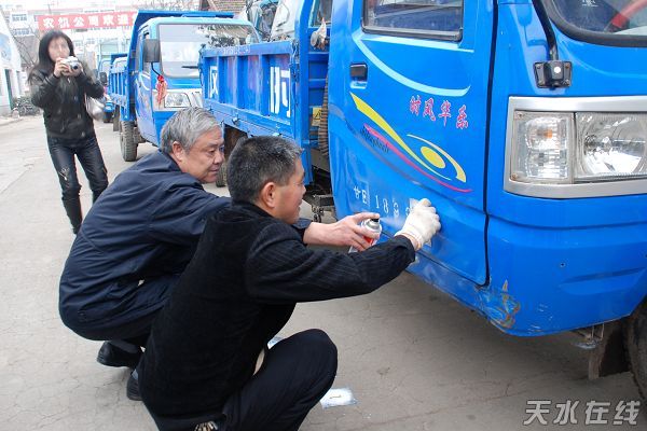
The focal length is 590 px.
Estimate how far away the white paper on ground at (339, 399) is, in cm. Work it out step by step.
Endpoints: (319, 401), (354, 396)
Real size ≈ 16.5 cm
Apparent size = sqrt((354 - 319)^2 + (401 - 396)^2) = 35 px
Depth = focal length * real size / apparent size = 590 * 16.5 / 35 = 278.1 cm
